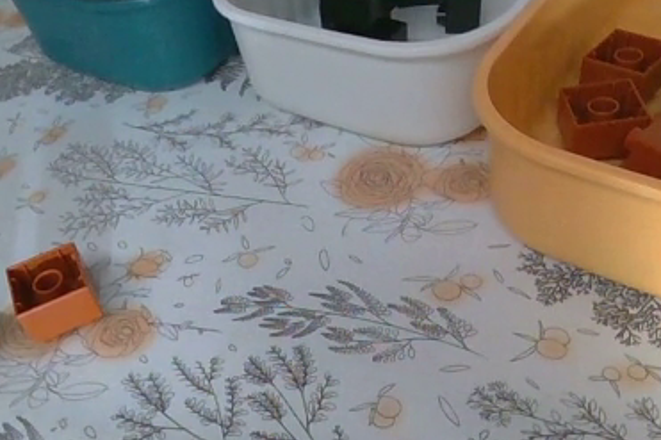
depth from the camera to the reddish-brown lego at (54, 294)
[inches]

11.5 in.

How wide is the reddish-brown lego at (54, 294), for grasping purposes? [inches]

1.3 in.

